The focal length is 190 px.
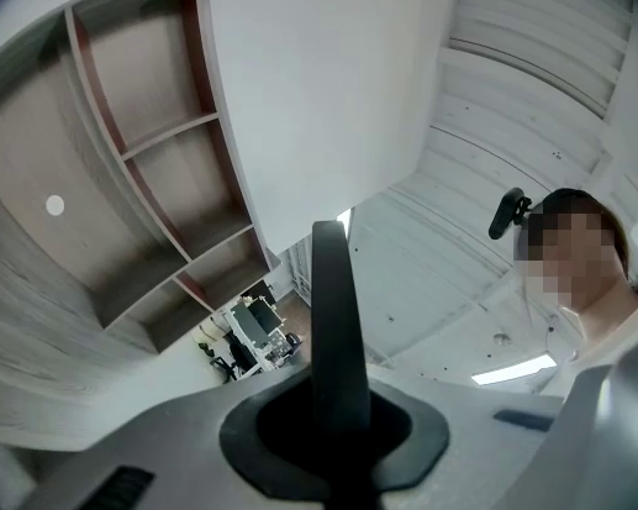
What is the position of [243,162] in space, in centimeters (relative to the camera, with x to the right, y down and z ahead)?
(-24.0, -29.9, 54.8)

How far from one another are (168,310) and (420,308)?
2916mm

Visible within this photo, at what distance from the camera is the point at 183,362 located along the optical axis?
1.72 m

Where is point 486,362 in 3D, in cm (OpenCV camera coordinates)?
(241.3, 149.2, 184.7)

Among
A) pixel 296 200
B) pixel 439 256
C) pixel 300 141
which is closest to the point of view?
pixel 300 141

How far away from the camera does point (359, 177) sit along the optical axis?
3.404 feet

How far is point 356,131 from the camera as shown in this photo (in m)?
0.79

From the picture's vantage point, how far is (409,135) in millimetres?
1117

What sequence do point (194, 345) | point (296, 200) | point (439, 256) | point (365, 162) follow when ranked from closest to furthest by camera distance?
point (296, 200), point (365, 162), point (439, 256), point (194, 345)

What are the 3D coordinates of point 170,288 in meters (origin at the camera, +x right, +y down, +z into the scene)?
(-0.545, 0.113, 0.574)

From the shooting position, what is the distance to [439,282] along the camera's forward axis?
2037 mm

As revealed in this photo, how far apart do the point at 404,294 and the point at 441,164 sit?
74.83 inches

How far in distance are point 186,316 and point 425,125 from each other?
1.91 meters

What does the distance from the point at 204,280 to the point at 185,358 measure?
6.619 ft

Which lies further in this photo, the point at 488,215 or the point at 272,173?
the point at 488,215

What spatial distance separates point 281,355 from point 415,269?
7.446 feet

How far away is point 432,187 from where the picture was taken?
156.7cm

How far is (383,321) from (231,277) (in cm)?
343.4

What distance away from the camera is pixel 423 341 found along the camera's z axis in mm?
2775

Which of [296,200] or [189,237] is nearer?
[189,237]

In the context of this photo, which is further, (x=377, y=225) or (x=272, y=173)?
(x=377, y=225)

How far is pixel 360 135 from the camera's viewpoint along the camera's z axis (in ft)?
2.73

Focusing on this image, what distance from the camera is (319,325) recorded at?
0.275 feet
